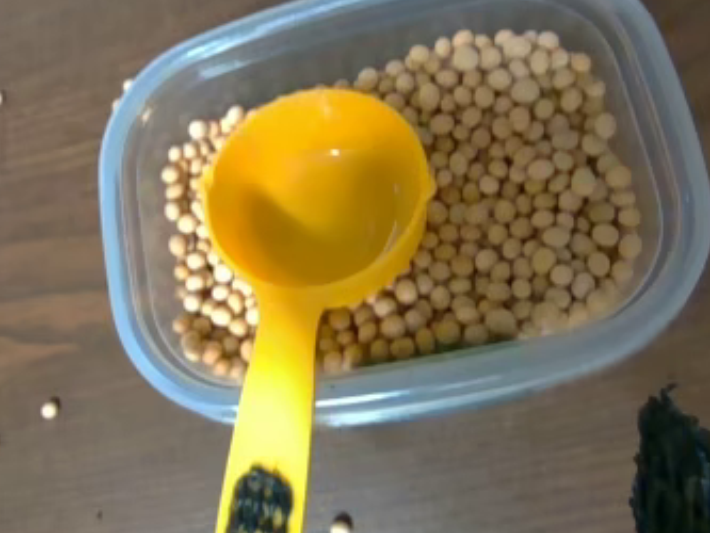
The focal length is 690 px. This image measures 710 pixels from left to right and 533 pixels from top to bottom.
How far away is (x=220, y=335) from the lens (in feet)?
0.68

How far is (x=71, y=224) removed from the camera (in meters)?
0.28

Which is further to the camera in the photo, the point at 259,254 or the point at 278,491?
the point at 259,254

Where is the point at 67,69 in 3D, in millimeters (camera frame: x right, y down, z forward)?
(-129, -89, 296)

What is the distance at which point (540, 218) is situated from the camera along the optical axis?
0.20 m

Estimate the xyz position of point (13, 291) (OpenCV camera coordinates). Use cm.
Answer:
(-14.5, 1.1, 28.0)

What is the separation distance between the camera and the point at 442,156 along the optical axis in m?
0.22

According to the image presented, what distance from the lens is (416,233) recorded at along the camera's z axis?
0.19 metres

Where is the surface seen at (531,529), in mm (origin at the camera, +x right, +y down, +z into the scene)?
(57, 86, 236)

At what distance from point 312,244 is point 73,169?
0.450ft

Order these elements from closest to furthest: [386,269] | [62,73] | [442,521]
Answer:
[386,269], [442,521], [62,73]

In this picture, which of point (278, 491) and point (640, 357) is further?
point (640, 357)

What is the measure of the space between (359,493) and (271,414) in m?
0.09

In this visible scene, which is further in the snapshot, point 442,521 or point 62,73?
point 62,73

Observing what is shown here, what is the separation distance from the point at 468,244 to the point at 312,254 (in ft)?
0.15

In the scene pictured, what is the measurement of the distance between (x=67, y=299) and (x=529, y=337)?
0.603ft

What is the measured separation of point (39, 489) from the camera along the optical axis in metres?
0.26

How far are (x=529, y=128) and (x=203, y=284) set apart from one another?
0.11 m

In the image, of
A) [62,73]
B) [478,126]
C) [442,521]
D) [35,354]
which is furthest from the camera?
[62,73]

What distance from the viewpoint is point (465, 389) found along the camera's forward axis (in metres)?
0.18

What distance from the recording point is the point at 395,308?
207mm

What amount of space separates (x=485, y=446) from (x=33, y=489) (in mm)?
175

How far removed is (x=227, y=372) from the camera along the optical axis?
0.649 feet
